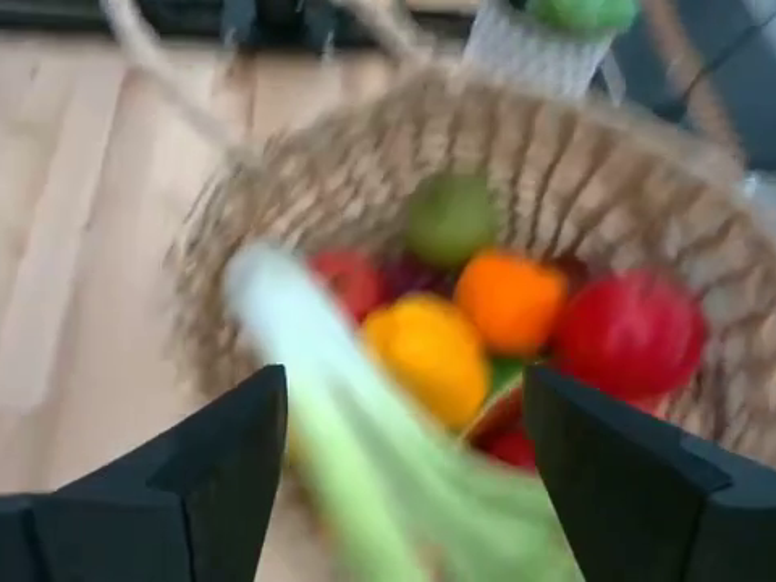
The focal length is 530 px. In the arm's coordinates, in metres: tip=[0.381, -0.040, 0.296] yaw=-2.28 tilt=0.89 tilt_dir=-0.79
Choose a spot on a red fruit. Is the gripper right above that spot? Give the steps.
Red fruit: at (631, 333)
Going straight down, the gripper lands at: (364, 483)
Gap right in the picture ≈ 0.159 m
Gap up in the picture ≈ 0.093 m
Picture right, in the arm's axes = (cos(yaw), sin(yaw)) = (cos(-2.28), sin(-2.28)) = (-0.651, -0.759)
Picture up, in the arm's axes = (-sin(yaw), cos(yaw)) = (0.759, -0.651)
Move = gap right × picture right + gap up × picture up = 0.159 × (-0.651, -0.759) + 0.093 × (0.759, -0.651) = (-0.033, -0.181) m
New position = tip + move = (0.381, -0.040) + (-0.033, -0.181) = (0.348, -0.221) m
Length of the move = √((-0.033)² + (-0.181)²) = 0.184 m
Lined up (within 0.02 m)? 0.184 ≥ 0.02, so no
